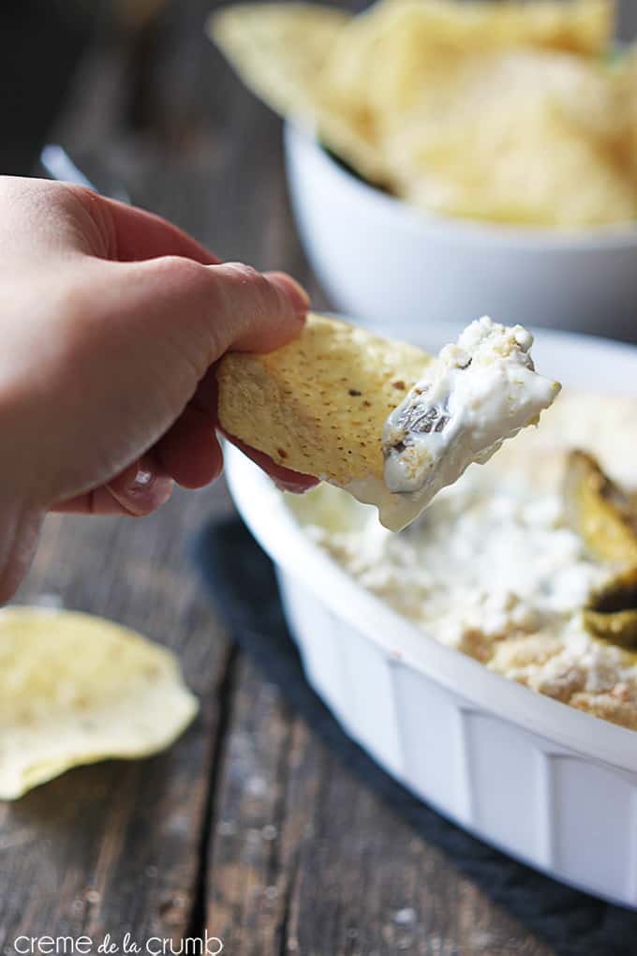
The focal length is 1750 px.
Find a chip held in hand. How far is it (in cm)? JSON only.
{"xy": [383, 407], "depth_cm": 41.0}
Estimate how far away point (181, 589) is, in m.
0.608
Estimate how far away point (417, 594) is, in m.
0.485
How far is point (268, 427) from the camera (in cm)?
39.5
